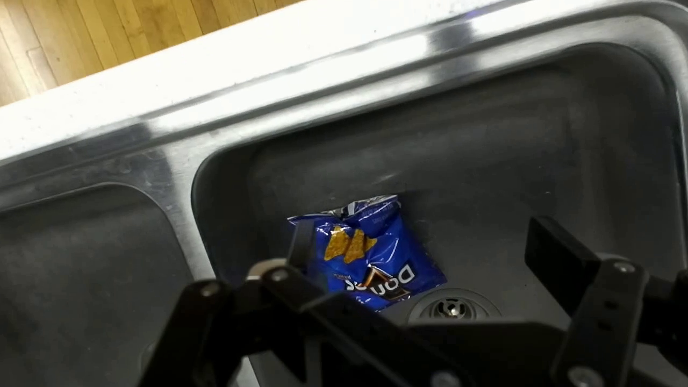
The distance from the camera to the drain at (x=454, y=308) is 45.7 cm.
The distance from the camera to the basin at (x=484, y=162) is 40.0 cm.
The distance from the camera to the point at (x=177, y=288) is 50.0 cm.
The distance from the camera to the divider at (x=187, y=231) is 33.1 cm.
